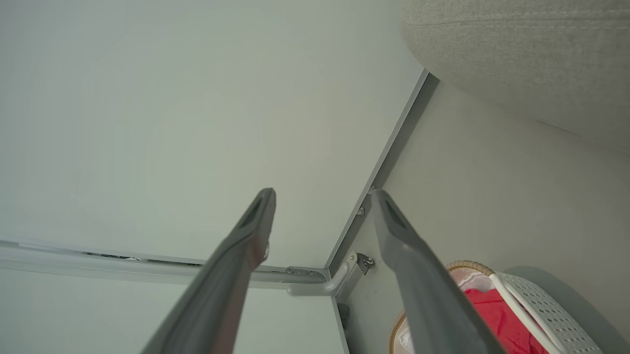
Figure out whether point (x=55, y=105) or point (x=537, y=93) is nearer the camera.
point (x=537, y=93)
What's the distance from my viewpoint to point (x=277, y=318)? No need to be exact.
736 millimeters
Find the distance between point (x=261, y=97) and the camera. No need to be exact.
618 millimeters
Please determine how far apart point (x=196, y=96) and point (x=277, y=318) are. No need to be exact.
679 millimeters
Depth estimate for point (x=196, y=96), please. No need to be exact.
587 millimeters
Q: distance between point (x=261, y=97) and point (x=55, y=105)? No need to be exact.
475 millimeters
